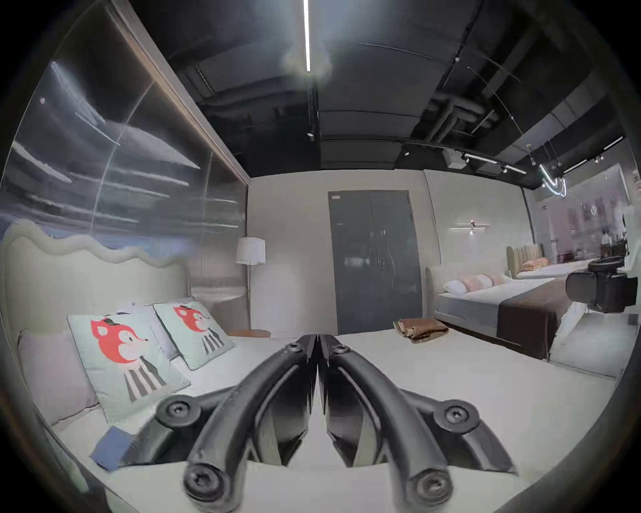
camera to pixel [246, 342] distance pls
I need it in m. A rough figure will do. 1.15 m.
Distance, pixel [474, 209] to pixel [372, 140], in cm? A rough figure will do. 259 cm.
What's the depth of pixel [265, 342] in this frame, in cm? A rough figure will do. 117 cm.
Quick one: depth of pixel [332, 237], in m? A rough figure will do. 2.98 m.
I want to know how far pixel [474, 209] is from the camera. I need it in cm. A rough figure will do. 299 cm.
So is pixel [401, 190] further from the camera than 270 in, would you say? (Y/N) N.
